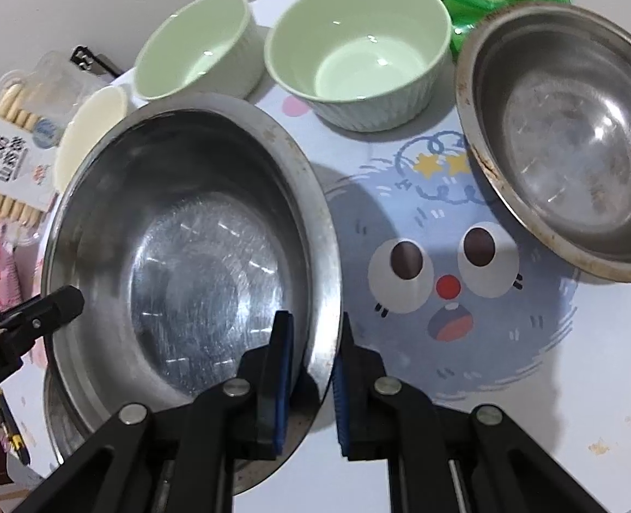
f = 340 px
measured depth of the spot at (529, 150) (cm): 18.0
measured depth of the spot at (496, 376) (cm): 17.0
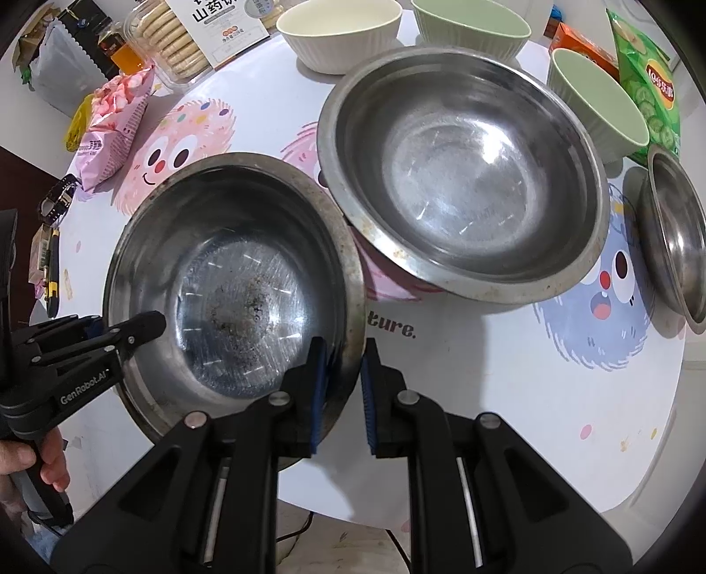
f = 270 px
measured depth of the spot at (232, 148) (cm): 20.5
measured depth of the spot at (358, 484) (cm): 14.3
